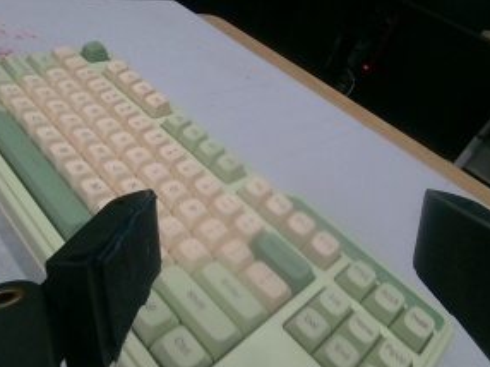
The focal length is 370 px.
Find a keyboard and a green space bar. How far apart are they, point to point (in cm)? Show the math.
Keyboard: at (281, 323), depth ≈ 18.5 cm
Green space bar: at (60, 204), depth ≈ 19.7 cm
Offset in the image plane ≈ 13.0 cm
Depth offset = 19.7 − 18.5 = 1.2 cm
Total distance = √(offset in the image plane² + depth offset²) = √(13.0² + 1.2²) = 13.1 cm
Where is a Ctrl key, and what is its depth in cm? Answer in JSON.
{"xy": [179, 352], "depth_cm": 15.6}
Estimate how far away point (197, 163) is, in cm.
25.8
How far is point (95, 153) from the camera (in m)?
0.23
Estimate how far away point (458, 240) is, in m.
0.08
